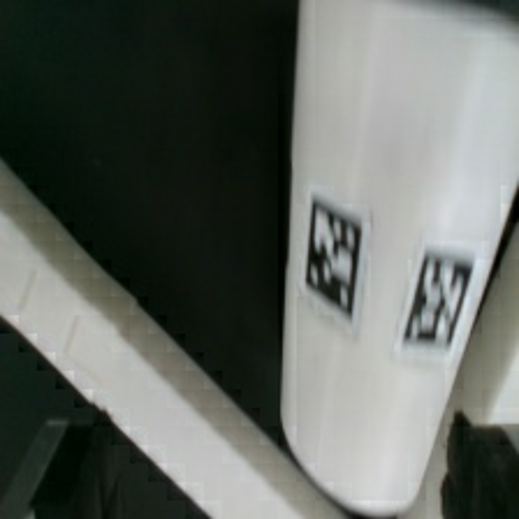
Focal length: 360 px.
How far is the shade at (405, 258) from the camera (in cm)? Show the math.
Actual size: about 6.9 cm
Edge pixels: (289, 253), (492, 263)
Apparent size = sqrt((492 - 289)^2 + (263 - 253)^2) = 203 px
Depth = focal length * actual size / apparent size = 360 * 6.9 / 203 = 12.2 cm
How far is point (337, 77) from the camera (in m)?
0.115
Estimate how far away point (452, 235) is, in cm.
11.2
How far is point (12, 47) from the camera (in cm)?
17.0
